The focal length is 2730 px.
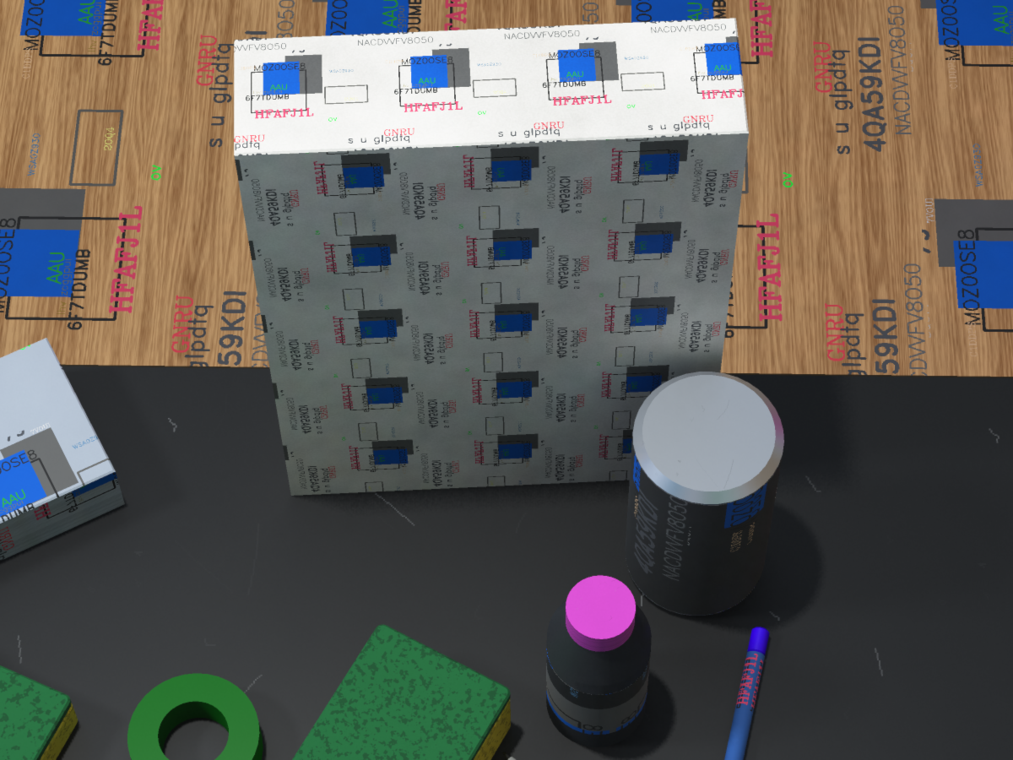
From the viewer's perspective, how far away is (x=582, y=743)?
4.088 ft

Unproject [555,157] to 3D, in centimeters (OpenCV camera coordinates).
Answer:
(1.9, -8.7, 107.4)

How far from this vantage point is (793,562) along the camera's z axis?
1.293m

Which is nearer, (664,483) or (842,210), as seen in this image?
(664,483)

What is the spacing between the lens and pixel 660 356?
47.76 inches

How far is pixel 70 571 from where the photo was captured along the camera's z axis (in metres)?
1.294

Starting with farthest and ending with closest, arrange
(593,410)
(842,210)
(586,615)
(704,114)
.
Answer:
(842,210), (593,410), (586,615), (704,114)

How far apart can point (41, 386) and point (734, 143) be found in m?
0.400

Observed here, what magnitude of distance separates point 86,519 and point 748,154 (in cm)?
120.3

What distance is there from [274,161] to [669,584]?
30.6 centimetres

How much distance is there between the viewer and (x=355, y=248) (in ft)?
3.689

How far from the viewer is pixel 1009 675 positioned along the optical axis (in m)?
1.263

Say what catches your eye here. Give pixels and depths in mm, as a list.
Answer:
- box (486, 242): 1125 mm
- bottle (598, 663): 1179 mm

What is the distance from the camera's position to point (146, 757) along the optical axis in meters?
1.226

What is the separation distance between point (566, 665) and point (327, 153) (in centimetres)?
26.3

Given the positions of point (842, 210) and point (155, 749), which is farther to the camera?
point (842, 210)

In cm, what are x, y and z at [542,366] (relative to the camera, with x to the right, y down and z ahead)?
(1.6, -0.6, 121.5)

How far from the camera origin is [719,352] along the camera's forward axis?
1212 mm
